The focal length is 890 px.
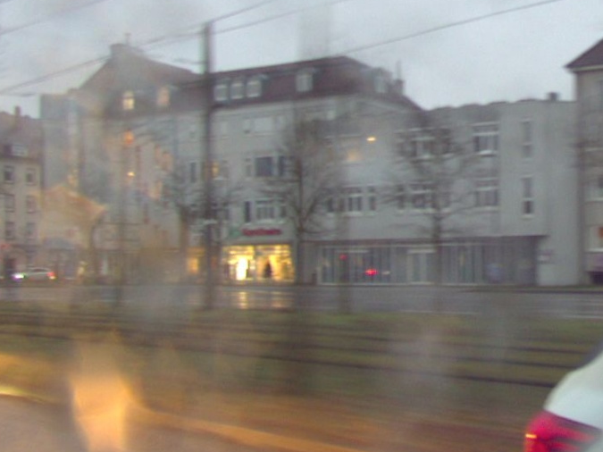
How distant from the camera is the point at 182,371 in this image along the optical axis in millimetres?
11932

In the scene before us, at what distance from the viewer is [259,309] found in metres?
26.1

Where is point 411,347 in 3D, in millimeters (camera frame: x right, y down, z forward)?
(1784, 1908, 14257)

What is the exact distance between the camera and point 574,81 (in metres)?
51.7

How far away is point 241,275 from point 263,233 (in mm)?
4070

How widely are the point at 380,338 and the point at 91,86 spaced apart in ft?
239

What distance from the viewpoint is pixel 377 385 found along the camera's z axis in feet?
31.1

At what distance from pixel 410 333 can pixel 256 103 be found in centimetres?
5540

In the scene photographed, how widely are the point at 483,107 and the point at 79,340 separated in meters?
39.9

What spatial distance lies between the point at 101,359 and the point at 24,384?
3607 millimetres

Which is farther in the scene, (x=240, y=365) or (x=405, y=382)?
(x=240, y=365)

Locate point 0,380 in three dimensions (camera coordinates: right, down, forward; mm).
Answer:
(-3405, 1756, 11252)

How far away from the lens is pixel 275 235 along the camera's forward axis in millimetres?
70032

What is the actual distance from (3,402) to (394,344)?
21.2 feet

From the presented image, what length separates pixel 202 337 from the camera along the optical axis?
17.9m

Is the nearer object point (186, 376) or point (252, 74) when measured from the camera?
point (186, 376)

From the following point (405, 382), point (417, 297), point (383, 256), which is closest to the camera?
point (417, 297)

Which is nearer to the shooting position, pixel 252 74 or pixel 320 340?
pixel 320 340

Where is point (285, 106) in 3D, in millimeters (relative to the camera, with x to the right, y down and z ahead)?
(-922, -8867, 69866)

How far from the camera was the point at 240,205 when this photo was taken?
2849 inches

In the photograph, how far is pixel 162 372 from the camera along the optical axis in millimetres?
11365

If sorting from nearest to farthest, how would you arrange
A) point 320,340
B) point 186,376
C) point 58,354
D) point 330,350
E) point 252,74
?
point 186,376
point 330,350
point 58,354
point 320,340
point 252,74

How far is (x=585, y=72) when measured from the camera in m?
51.4
